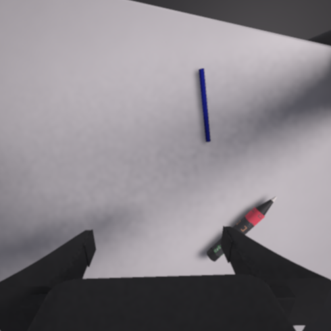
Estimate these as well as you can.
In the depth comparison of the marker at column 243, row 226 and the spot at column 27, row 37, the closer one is the spot at column 27, row 37.
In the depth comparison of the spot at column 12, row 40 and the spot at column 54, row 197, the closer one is the spot at column 12, row 40.
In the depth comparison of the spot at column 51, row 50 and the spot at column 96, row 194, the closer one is the spot at column 51, row 50.
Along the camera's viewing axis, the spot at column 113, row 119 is seven inches out.
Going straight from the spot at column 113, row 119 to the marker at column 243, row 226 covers seven inches.
